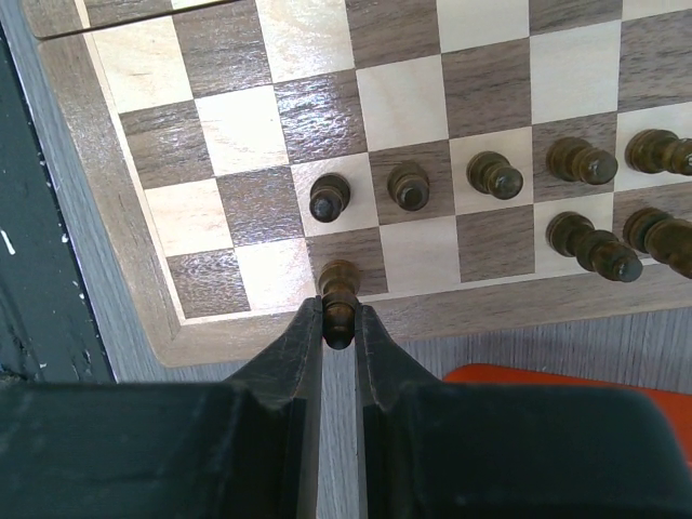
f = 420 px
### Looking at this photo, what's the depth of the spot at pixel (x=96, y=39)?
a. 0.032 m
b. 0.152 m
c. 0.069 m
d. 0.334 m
b.

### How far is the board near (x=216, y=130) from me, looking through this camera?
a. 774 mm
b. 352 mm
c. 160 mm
c.

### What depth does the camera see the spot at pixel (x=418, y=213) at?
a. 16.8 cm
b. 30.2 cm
a.

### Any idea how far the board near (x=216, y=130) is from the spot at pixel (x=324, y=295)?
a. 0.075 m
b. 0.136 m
a.

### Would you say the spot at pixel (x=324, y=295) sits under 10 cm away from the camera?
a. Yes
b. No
b.

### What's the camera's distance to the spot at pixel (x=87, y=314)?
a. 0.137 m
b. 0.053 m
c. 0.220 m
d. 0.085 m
c.

